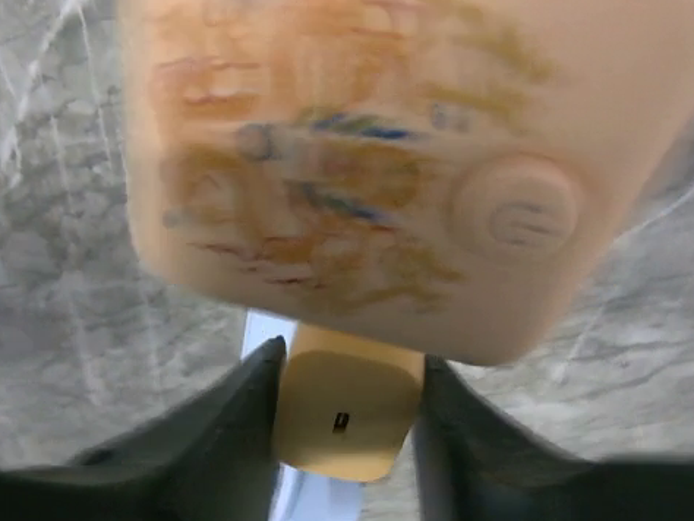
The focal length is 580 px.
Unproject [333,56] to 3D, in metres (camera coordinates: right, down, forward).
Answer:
(-0.002, -0.027, 0.076)

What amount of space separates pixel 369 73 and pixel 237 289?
0.04 m

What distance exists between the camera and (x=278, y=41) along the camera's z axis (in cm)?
7.7

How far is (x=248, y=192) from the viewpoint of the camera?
0.288 feet

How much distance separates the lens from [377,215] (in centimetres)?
8.7

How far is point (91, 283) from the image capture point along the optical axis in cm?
20.3

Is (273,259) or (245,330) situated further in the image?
(245,330)

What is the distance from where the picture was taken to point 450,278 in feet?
0.30

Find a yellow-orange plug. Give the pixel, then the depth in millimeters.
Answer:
(344, 413), 123 millimeters

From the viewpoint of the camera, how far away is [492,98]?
3.03 inches

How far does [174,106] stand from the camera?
0.277ft

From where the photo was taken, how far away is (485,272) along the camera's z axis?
0.297ft

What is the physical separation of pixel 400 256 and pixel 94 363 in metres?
0.18

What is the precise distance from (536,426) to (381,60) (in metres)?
0.18

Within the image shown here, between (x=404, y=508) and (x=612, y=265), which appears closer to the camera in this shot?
(x=612, y=265)

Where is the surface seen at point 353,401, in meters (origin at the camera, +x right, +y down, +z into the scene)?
(0.001, 0.030, 0.121)

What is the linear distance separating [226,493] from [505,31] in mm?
77

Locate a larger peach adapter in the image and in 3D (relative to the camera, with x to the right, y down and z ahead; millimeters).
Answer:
(429, 138), at (11, -17, 80)

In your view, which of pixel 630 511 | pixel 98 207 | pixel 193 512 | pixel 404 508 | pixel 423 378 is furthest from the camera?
pixel 404 508
